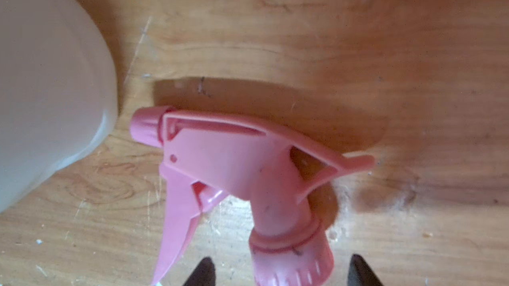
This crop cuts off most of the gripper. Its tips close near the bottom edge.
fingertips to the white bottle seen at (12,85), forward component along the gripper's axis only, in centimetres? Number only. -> 1.2
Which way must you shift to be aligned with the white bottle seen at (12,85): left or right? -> left
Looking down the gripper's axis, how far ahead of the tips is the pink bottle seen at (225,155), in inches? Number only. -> 0.8
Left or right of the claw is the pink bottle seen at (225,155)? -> left
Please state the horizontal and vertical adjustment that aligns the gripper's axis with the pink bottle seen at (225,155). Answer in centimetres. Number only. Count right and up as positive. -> [-2.2, 3.2]
